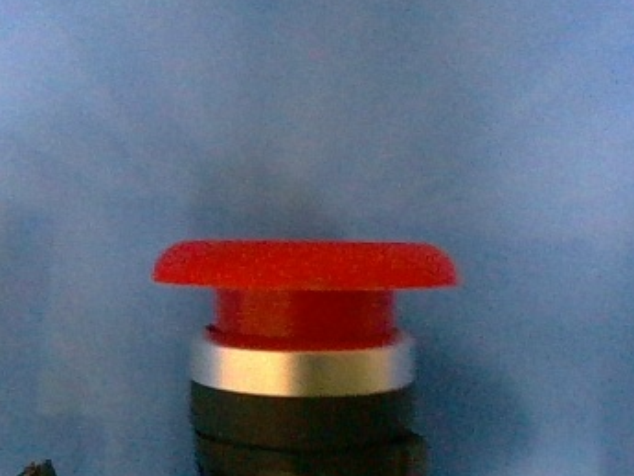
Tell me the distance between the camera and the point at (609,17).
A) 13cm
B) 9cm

A)

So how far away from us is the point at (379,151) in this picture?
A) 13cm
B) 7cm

A)

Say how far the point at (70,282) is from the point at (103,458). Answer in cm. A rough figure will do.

3cm.

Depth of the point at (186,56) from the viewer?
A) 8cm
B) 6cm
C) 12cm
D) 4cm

C)

